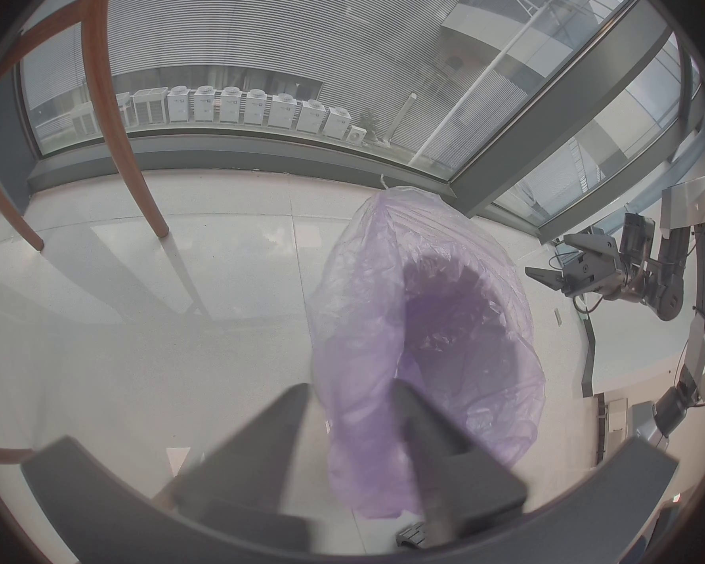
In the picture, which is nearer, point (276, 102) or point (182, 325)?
point (182, 325)

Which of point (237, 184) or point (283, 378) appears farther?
point (237, 184)

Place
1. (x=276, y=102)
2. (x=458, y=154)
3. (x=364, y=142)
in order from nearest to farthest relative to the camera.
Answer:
(x=276, y=102) < (x=364, y=142) < (x=458, y=154)

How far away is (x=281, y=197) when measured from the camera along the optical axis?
426 mm

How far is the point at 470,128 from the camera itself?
1.652 ft

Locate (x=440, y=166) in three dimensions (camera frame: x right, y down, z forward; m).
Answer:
(0.322, -0.414, 0.648)

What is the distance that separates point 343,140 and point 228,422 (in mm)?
667

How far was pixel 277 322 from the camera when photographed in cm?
32.6

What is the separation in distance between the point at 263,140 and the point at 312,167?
0.137 metres

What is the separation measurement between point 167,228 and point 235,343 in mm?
239

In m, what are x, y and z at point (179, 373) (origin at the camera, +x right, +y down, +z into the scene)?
(-0.252, 0.137, 0.228)

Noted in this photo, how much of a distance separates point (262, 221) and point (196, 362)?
28.3cm

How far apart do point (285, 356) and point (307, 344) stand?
43 millimetres

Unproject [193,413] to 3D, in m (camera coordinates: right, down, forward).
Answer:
(-0.227, 0.192, 0.217)

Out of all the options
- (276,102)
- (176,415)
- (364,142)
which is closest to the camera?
(176,415)

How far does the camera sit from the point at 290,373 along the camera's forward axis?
12.02 inches

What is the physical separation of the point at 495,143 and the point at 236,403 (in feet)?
3.195

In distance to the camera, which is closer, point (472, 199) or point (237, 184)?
point (237, 184)

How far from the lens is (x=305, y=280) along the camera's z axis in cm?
37.8

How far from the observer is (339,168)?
488 mm

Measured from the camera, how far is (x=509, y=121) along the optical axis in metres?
0.459

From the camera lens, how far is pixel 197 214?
0.325m

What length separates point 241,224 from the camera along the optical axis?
36.0 cm
